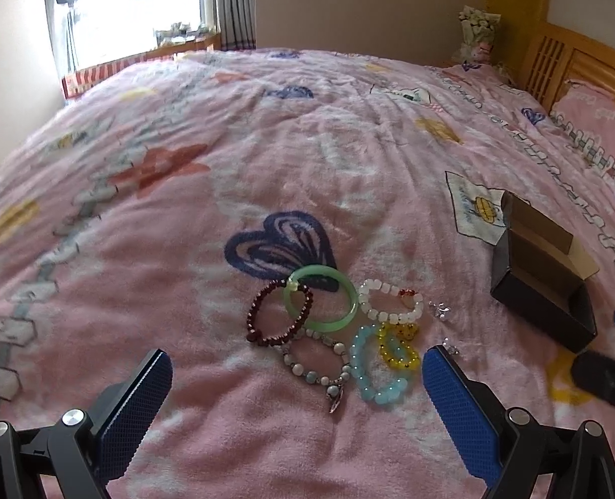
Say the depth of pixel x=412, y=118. around 0.653m
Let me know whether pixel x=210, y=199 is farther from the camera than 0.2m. yes
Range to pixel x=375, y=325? around 0.285m
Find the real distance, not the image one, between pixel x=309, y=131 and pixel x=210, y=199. around 0.274m
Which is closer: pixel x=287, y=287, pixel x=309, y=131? pixel x=287, y=287
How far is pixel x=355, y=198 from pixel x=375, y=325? around 0.184m
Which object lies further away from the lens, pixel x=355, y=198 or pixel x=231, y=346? pixel x=355, y=198
